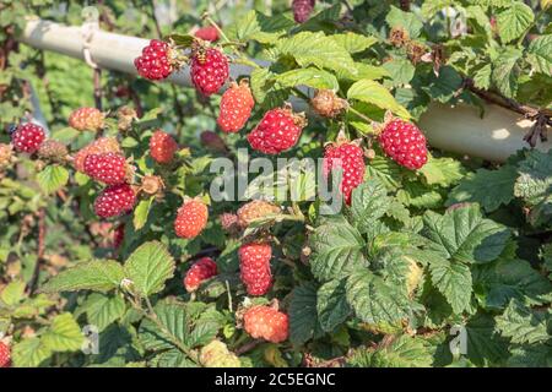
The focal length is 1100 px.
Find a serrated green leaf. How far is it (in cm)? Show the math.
Location: (394, 354)
Endpoints: (347, 359), (429, 352)
Apparent size = √((429 − 347)² + (359 − 352)²) = 82 px
Physical size ≈ 3.5 cm
Depth = focal length × physical size / apparent size = 1100 × 3.5 / 82 = 47.0 cm
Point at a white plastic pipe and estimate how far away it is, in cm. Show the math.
Location: (99, 47)
Endpoints: (23, 32), (247, 74)
Apparent size = √((247 − 23)² + (74 − 32)²) = 228 px
Physical size ≈ 15.4 cm
Depth = focal length × physical size / apparent size = 1100 × 15.4 / 228 = 74.3 cm
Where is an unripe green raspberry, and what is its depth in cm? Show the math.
Location: (218, 355)
Endpoints: (201, 350), (241, 364)
Apparent size = √((241 − 201)² + (364 − 350)²) = 42 px
Physical size ≈ 1.9 cm
Depth = focal length × physical size / apparent size = 1100 × 1.9 / 42 = 49.8 cm
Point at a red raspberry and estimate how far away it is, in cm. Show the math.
Location: (347, 164)
Endpoints: (340, 134), (350, 203)
Apparent size = √((350 − 340)² + (203 − 134)²) = 70 px
Physical size ≈ 3.1 cm
Depth = focal length × physical size / apparent size = 1100 × 3.1 / 70 = 48.7 cm
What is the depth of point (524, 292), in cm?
48.6
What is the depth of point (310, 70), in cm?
50.2
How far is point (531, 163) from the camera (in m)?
0.492
